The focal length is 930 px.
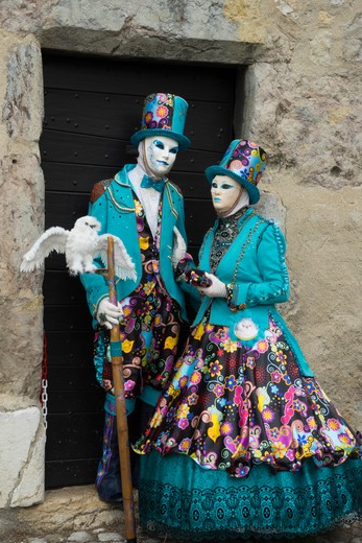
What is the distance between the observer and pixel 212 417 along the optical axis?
3662 mm

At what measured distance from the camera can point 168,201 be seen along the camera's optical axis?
4.06 meters

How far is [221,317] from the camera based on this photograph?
384 centimetres

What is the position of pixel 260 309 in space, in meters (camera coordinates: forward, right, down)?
(3.84, 0.33, 0.16)

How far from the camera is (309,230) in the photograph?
4303 millimetres

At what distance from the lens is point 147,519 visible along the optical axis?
3768 mm

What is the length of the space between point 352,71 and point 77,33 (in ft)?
4.24

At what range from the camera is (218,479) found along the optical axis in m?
3.55

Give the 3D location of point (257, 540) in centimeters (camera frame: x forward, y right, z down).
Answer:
(392, 32, 114)

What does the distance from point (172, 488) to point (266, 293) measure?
858mm

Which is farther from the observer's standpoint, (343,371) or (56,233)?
(343,371)

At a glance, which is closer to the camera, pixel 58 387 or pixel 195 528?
pixel 195 528

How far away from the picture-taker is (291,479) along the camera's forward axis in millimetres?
3575

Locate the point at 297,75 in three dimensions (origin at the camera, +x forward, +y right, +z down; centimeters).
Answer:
(425, 54, -90)

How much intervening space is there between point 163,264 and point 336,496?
47.3 inches

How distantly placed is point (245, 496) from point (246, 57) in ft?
6.42

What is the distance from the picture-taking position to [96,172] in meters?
4.19

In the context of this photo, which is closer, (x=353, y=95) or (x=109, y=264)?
(x=109, y=264)

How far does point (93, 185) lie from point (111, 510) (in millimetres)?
1467

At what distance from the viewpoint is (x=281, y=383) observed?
3710 mm

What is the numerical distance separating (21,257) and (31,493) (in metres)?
1.01
